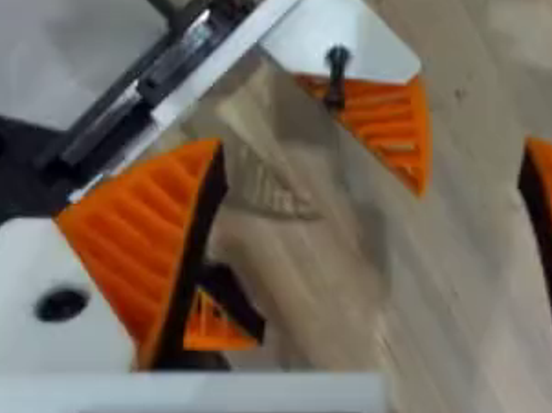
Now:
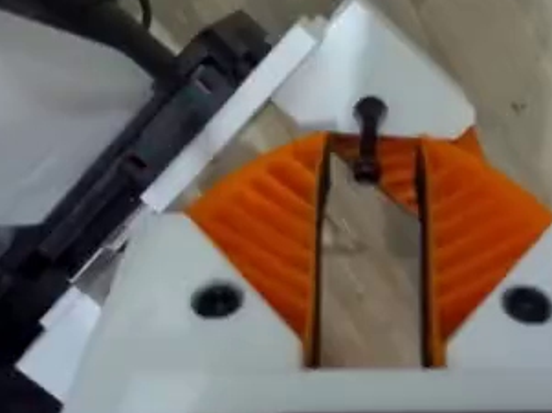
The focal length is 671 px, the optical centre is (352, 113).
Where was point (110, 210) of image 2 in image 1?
[122, 127]
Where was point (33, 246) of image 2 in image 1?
[57, 153]
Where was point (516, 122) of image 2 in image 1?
[458, 107]
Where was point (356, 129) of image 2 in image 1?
[327, 71]
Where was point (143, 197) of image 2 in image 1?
[154, 115]
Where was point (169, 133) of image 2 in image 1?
[181, 67]
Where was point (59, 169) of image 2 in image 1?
[93, 90]
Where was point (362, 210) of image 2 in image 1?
[322, 181]
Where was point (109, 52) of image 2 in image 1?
out of view
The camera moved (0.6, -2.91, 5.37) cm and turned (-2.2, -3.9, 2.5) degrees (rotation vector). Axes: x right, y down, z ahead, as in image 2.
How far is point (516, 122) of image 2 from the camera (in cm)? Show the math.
In image 1: (458, 107)
Lens distortion: small
With the camera's turn undone = (458, 107) rotated by (2.2, 3.9, -2.5) degrees = (505, 75)
Parallax in y = 75 - 122 = -47 px
Pixels from centre = 75 - 113 = -38 px
Depth = (focal length * move down - pixels from centre * move ahead) / parallax = (671 * (-2.91) - (-38) * 5.37) / (-47) = (-1952.61 - (-204.06)) / (-47) = -1748.55 / (-47) = 37.2 cm
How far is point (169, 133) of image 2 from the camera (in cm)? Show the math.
In image 1: (181, 67)
Lens distortion: small
With the camera's turn undone = (181, 67) rotated by (2.2, 3.9, -2.5) degrees = (226, 48)
Parallax in y = 48 - 133 = -85 px
Pixels from centre = 48 - 113 = -65 px
Depth = (focal length * move down - pixels from centre * move ahead) / parallax = (671 * (-2.91) - (-65) * 5.37) / (-85) = (-1952.61 - (-349.05)) / (-85) = -1603.56 / (-85) = 18.9 cm
